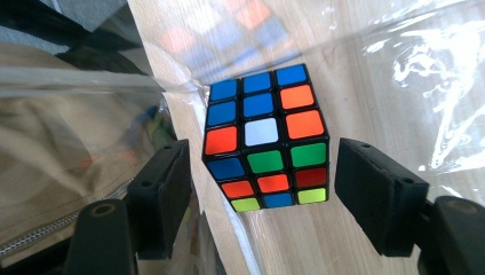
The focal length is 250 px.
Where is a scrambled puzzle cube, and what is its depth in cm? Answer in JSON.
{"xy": [265, 138], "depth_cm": 11.7}
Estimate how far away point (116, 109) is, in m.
0.23
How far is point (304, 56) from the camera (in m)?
0.17
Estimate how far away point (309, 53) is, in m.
0.17
